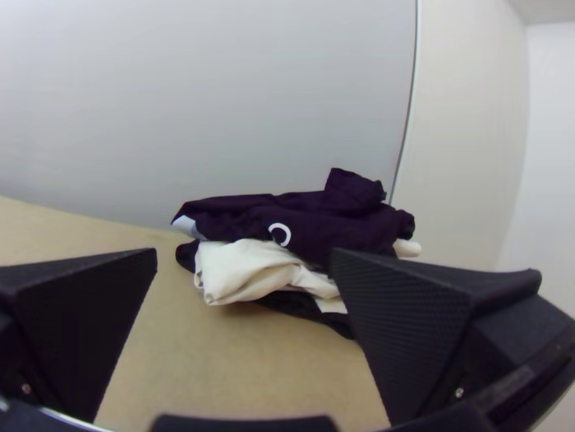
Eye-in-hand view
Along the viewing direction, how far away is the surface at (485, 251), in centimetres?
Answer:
80.7 cm
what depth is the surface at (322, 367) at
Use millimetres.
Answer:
275 mm
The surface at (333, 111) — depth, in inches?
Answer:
25.4 in
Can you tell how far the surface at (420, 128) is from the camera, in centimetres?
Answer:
72.8 cm
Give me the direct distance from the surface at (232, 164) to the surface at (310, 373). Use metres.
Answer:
0.459 m
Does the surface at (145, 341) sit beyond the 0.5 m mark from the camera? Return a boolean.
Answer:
False
